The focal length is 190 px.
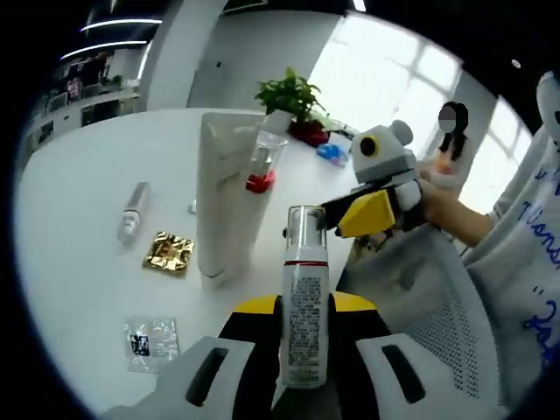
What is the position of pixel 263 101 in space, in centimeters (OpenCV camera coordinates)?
(-18.3, -61.0, 84.0)

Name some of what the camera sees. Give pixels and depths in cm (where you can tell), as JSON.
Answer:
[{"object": "small silvery vial", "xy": [133, 212]}, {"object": "red collar", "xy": [263, 166], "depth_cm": 16.2}, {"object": "clear sachet", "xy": [150, 341]}, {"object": "slim spray bottle", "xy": [303, 314], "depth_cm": 9.4}, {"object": "round white table", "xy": [105, 262]}, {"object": "tall white tube", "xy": [224, 197], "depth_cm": 12.6}]

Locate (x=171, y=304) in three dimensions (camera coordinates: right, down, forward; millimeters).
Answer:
(-140, 97, 152)

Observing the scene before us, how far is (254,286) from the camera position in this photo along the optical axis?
21.8cm

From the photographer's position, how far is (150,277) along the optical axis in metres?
0.160

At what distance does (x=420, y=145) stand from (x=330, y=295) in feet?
7.885

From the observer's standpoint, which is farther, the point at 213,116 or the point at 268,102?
the point at 268,102

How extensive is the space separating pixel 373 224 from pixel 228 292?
17.6 centimetres

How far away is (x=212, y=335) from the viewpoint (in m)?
0.147

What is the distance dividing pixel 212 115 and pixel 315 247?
0.331 ft

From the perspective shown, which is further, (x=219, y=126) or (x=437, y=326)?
(x=437, y=326)

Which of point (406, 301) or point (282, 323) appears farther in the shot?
point (406, 301)

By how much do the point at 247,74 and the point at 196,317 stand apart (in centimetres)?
288.2

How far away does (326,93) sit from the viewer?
1.903 meters

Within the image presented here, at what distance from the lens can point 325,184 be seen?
568 millimetres

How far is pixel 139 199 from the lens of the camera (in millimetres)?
204

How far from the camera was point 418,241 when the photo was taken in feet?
0.728

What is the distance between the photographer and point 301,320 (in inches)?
3.62
